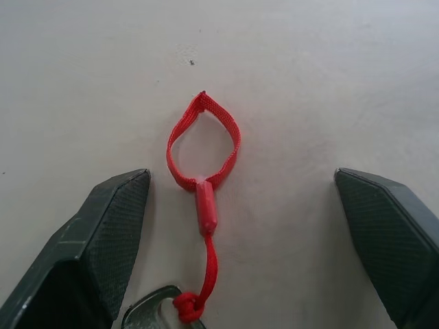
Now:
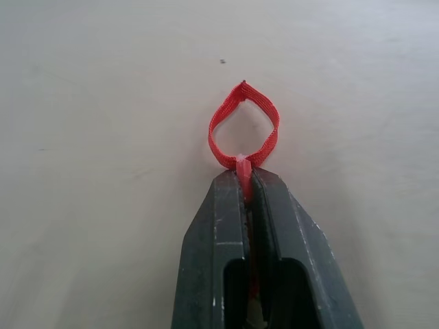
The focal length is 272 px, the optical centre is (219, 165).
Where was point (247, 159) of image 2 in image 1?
[208, 180]
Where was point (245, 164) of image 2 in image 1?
[206, 186]
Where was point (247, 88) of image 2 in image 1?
[206, 99]
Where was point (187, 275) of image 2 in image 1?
on the gripper
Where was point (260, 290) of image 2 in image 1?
on the gripper
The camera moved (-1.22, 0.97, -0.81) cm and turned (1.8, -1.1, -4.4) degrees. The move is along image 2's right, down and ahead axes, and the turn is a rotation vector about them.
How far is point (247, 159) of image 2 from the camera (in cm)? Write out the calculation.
In image 1: (208, 180)
Lens distortion: small
Corrected for the turn = (208, 180) rotated by (-1.8, 1.1, 4.4) degrees = (212, 188)
Shift in x = 212 − 247 = -35 px
Pixels from centre = 212 − 219 = -7 px
Depth = (focal length × move right − pixels from centre × move ahead) / shift = (272 × (-1.22) − (-7) × (-0.81)) / (-35) = (-331.84 − 5.67) / (-35) = -337.51 / (-35) = 9.6 cm
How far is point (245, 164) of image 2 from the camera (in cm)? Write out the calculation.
In image 1: (206, 186)
Lens distortion: small
Corrected for the turn = (206, 186) rotated by (-1.8, 1.1, 4.4) degrees = (209, 194)
Shift in x = 209 − 245 = -36 px
Pixels from centre = 209 − 219 = -10 px
Depth = (focal length × move right − pixels from centre × move ahead) / shift = (272 × (-1.22) − (-10) × (-0.81)) / (-36) = (-331.84 − 8.1) / (-36) = -339.94 / (-36) = 9.4 cm
